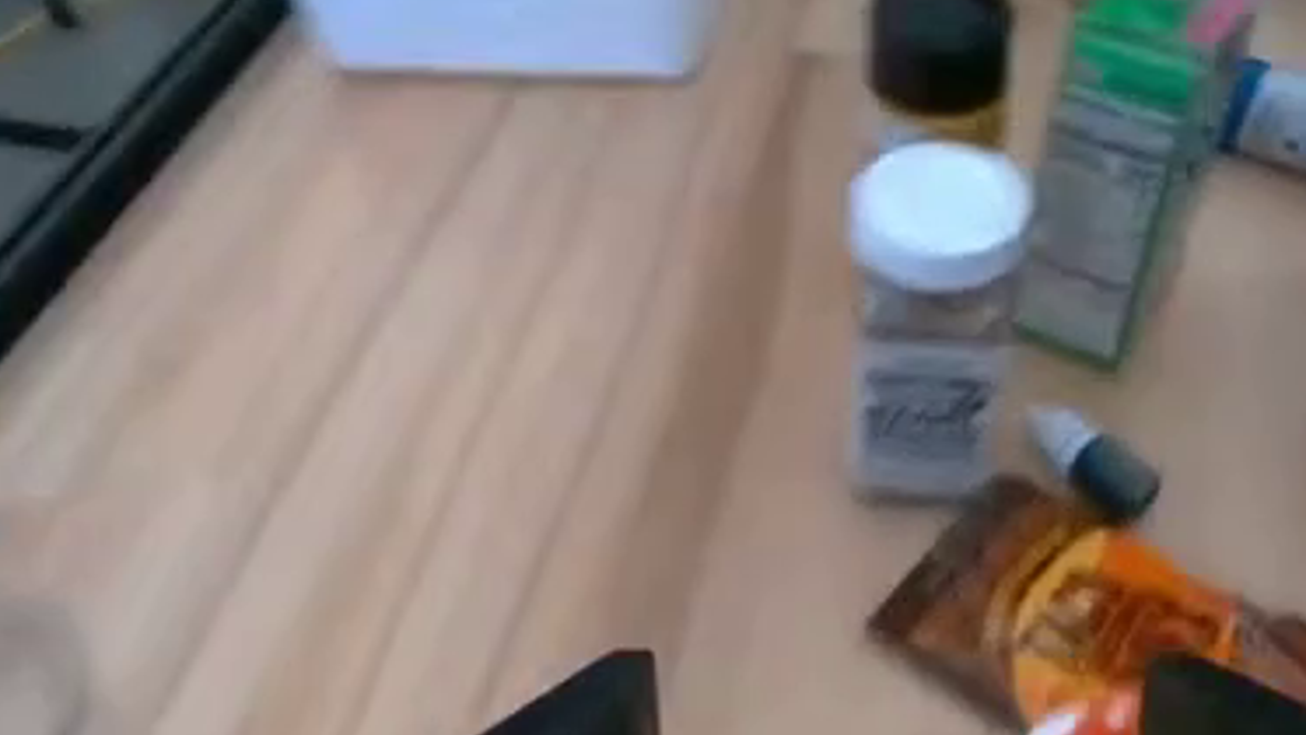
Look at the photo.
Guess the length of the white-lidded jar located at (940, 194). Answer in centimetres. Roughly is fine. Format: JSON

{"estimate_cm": 10}

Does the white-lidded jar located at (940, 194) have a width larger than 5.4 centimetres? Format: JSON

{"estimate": false}

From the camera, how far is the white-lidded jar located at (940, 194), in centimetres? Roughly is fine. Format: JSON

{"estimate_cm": 29}

